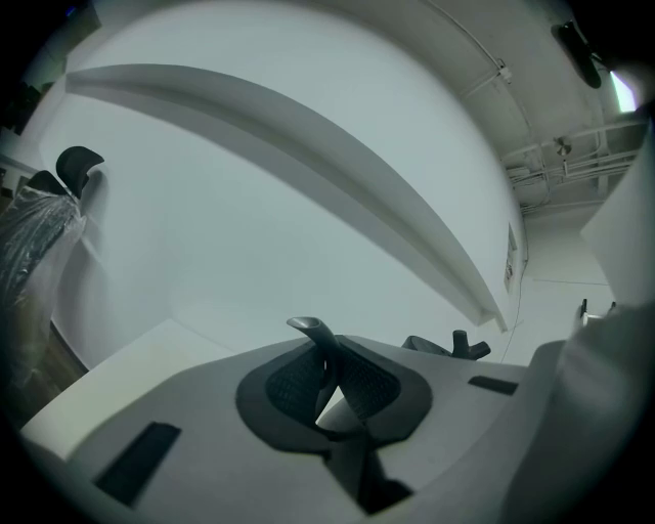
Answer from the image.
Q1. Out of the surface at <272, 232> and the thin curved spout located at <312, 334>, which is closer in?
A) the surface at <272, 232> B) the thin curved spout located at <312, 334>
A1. B)

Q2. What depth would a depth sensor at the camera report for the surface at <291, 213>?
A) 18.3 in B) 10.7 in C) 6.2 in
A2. A)

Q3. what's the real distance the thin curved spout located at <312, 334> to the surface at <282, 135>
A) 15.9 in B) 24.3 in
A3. B)

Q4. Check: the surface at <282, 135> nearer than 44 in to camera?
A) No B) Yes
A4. B)

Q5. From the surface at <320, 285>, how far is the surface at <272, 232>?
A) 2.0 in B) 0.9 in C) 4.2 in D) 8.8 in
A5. D)

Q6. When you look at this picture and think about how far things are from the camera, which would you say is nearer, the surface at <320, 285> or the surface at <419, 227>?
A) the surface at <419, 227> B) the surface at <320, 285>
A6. B)

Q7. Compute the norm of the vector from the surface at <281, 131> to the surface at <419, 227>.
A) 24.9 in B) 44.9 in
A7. A)

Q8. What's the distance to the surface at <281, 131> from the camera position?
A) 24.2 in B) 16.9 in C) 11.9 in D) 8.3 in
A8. B)

